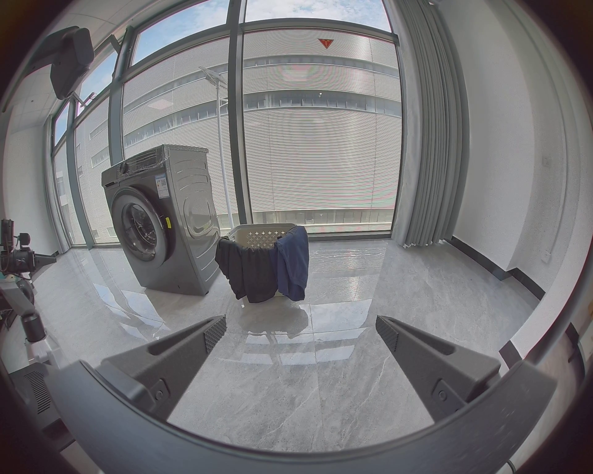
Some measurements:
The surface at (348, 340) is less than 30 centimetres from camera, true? nope
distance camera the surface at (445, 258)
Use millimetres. ~1104 millimetres
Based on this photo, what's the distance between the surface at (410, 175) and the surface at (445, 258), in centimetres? ~79.6 centimetres
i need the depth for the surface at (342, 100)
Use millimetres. ~1074 millimetres
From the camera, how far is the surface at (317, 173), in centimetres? ~134.9 centimetres
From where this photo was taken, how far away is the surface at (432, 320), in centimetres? ~62.2 centimetres
